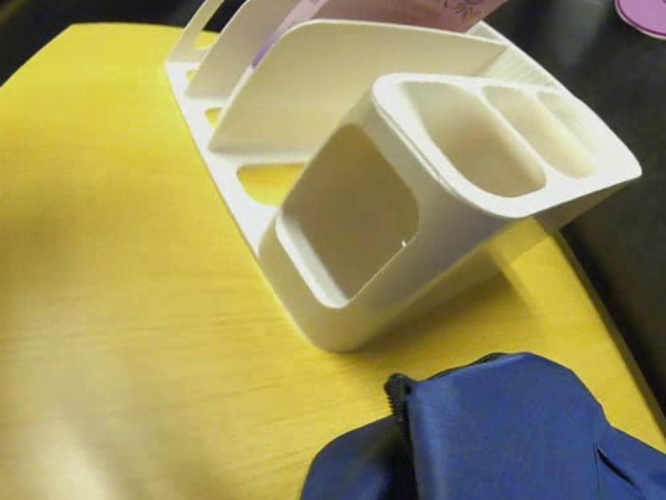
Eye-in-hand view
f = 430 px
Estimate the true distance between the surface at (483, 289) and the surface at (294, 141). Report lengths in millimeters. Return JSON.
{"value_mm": 236}
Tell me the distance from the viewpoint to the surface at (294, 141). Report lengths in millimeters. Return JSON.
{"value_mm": 330}
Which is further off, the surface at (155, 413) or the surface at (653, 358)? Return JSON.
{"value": "surface at (653, 358)"}
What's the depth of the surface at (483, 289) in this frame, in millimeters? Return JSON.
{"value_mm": 382}
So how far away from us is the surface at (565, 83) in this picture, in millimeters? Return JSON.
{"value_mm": 529}
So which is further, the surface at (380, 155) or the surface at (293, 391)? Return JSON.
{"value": "surface at (293, 391)"}
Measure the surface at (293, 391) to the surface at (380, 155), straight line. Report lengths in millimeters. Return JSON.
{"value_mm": 151}
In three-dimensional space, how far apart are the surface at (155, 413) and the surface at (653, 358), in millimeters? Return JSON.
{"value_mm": 568}
